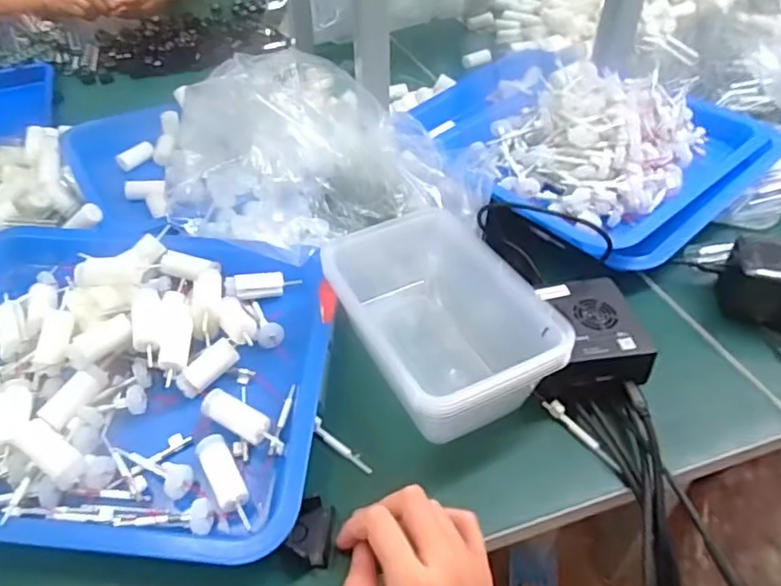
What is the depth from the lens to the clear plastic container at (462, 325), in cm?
43.3
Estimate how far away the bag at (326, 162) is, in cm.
55.5
